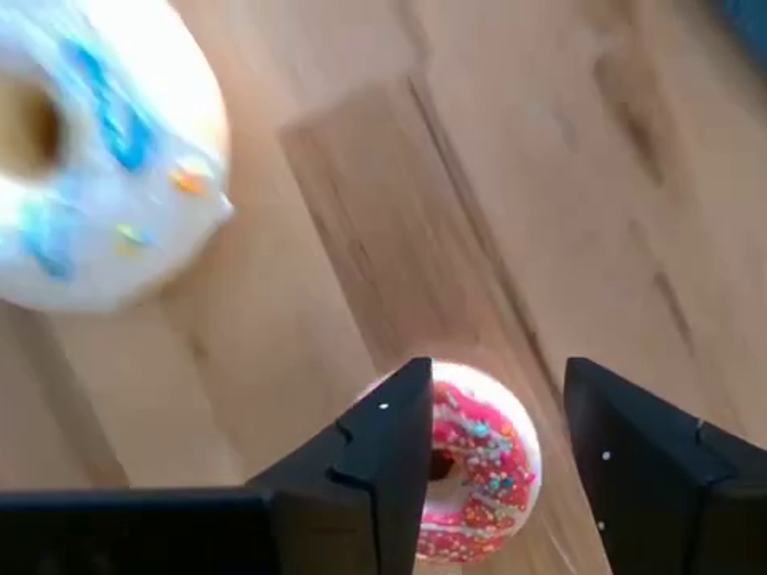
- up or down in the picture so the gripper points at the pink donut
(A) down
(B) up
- A
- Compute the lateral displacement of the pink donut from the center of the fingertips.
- Left 0.4 centimetres
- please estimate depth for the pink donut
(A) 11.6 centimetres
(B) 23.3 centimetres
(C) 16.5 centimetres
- A
